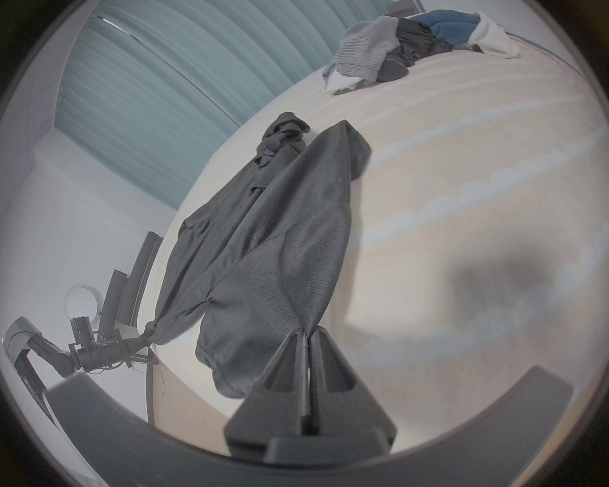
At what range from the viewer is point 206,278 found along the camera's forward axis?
19.0 cm

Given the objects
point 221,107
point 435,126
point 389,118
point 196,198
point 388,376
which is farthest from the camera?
point 221,107

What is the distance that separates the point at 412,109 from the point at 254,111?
4.984ft

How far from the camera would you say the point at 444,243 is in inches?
2.96

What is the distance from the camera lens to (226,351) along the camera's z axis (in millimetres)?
123

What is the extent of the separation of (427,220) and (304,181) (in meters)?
0.10

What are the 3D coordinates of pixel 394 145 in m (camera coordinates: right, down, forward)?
(0.084, -0.091, 0.127)

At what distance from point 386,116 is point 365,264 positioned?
0.594 feet

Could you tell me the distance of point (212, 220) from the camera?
293 mm

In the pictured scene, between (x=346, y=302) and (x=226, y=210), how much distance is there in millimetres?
251

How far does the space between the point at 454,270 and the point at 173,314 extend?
36.2 cm

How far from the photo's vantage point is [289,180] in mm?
139

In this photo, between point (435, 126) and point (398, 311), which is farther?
point (435, 126)

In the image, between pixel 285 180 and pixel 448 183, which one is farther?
pixel 285 180

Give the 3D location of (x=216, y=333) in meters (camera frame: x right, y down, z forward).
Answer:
(-0.087, 0.090, 0.140)

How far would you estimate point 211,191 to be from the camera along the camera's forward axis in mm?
446

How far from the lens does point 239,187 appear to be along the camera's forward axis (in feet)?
0.89

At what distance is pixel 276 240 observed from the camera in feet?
0.45

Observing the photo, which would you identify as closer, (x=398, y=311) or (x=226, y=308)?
(x=398, y=311)

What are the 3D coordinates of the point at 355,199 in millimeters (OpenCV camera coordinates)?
(41, -35, 123)

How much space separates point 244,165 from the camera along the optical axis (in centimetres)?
35.4

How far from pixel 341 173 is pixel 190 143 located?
1.91m

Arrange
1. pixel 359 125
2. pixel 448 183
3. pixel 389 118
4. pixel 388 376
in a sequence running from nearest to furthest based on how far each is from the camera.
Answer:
1. pixel 388 376
2. pixel 448 183
3. pixel 389 118
4. pixel 359 125
